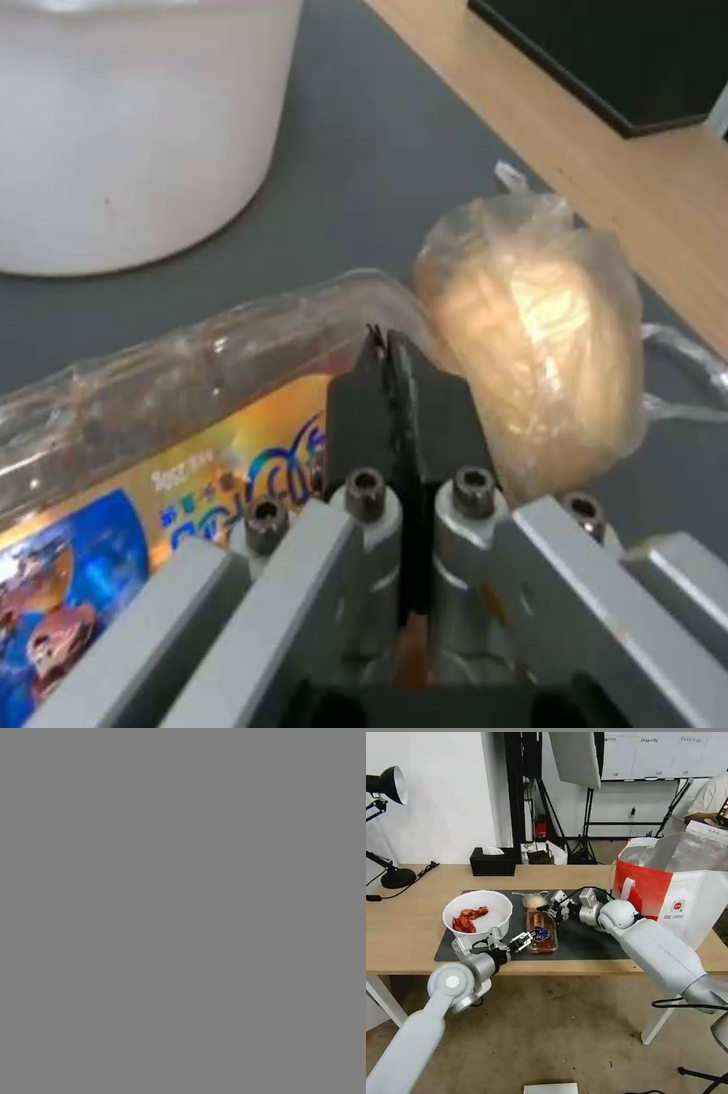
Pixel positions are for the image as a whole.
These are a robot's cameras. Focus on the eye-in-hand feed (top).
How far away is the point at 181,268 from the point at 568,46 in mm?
362

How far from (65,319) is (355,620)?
15.8cm

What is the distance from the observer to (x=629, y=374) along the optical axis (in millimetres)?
166

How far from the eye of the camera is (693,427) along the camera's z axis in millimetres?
218

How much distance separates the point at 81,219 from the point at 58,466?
0.090 meters

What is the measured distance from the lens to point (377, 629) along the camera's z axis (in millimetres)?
91

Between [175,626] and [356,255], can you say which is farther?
[356,255]

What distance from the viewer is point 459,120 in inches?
12.98

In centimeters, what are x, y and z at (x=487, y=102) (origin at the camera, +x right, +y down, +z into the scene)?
(8.9, -14.2, 36.0)

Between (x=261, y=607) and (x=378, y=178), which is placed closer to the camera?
(x=261, y=607)

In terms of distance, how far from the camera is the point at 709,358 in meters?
0.238

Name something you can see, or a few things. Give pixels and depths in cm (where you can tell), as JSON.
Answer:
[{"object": "clear plastic tray", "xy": [111, 456]}, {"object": "black tissue box", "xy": [628, 50], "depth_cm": 37.9}, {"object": "white bowl", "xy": [60, 132], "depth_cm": 15.0}]

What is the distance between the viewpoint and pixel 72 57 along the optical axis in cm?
13.6

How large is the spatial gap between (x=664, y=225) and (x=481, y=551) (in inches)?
11.70

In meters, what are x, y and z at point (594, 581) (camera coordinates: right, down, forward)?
(0.031, 0.022, 0.067)

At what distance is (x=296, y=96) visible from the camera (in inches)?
12.03

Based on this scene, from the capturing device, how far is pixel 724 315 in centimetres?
27.2

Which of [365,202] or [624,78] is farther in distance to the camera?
[624,78]
